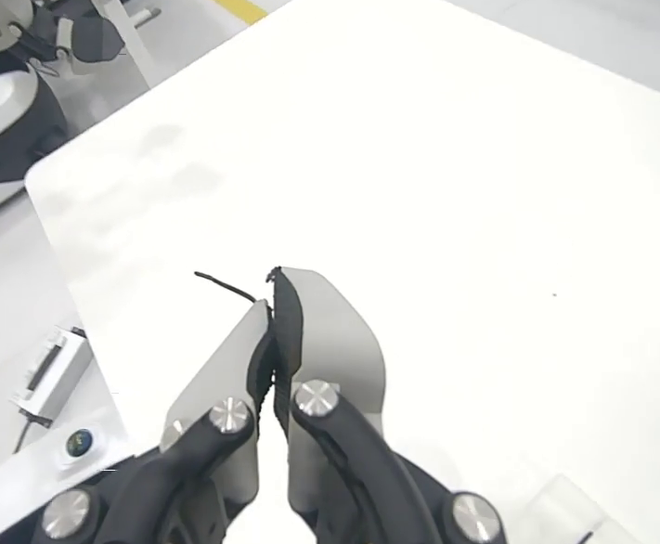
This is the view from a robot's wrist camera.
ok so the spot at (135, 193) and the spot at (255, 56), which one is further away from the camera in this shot The spot at (255, 56) is further away.
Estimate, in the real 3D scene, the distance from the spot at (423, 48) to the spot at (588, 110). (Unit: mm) I'd say 197 mm.
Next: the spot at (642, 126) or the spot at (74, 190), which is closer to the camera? The spot at (642, 126), by the look of it.
